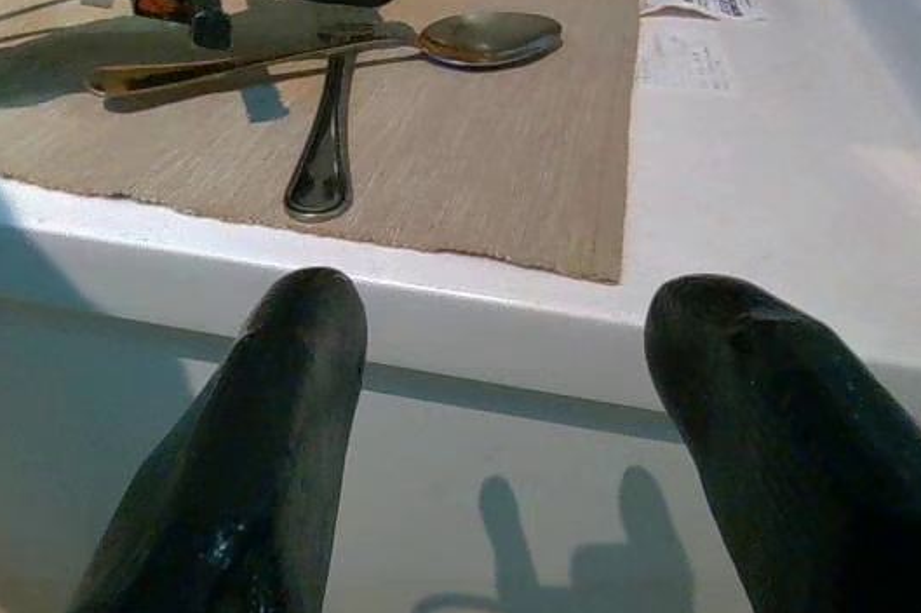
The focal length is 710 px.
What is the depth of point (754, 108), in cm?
28.2
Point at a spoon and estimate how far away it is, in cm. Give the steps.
Pixel: (477, 39)
Edge pixels: (90, 73), (560, 33)
Size in the image = √((560 - 90)² + (73 - 33)²) = 472 px
Physical size ≈ 19.8 cm
Distance = focal length · physical size / size in the image = 710 · 19.8 / 472 = 29.8 cm
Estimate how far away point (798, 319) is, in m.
0.08
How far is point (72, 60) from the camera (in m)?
0.30
